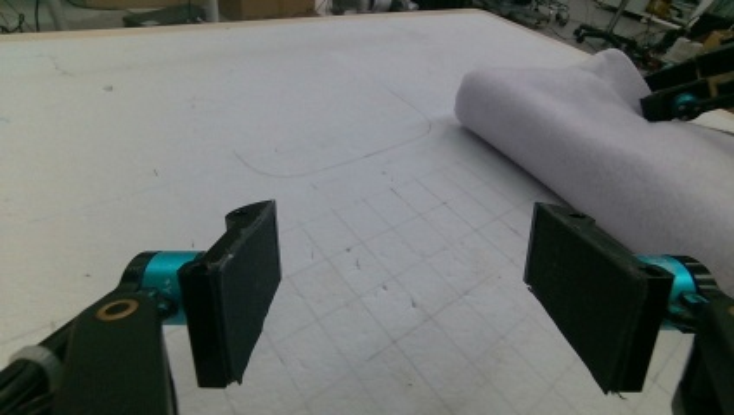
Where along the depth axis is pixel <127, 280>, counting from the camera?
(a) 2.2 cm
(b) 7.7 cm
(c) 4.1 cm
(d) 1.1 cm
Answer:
(b) 7.7 cm
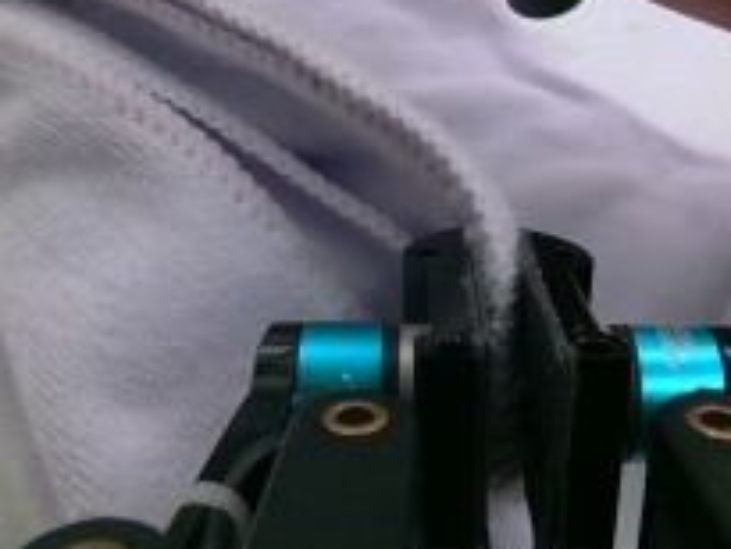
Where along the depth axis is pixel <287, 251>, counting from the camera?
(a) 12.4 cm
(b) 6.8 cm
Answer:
(a) 12.4 cm
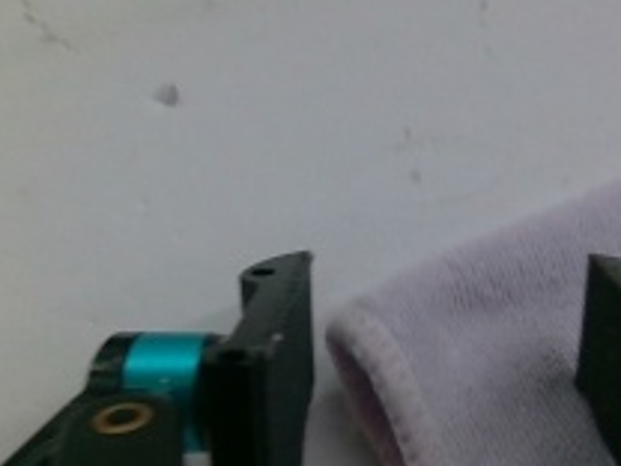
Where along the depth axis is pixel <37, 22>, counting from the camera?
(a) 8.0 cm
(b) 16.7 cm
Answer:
(b) 16.7 cm
